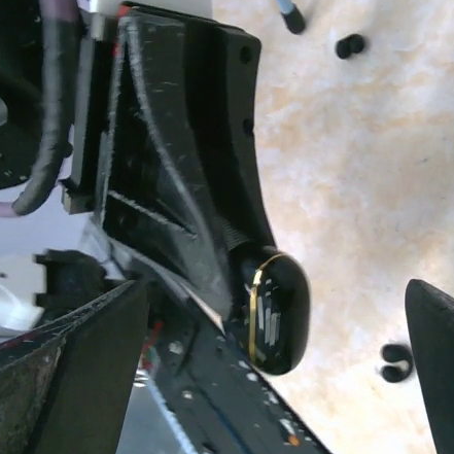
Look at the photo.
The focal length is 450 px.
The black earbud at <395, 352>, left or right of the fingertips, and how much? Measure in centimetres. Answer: 7.8 centimetres to the right.
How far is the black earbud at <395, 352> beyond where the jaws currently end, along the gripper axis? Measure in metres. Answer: About 0.051 metres.
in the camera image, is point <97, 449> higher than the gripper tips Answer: No.
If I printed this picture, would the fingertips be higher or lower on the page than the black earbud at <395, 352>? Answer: Higher.
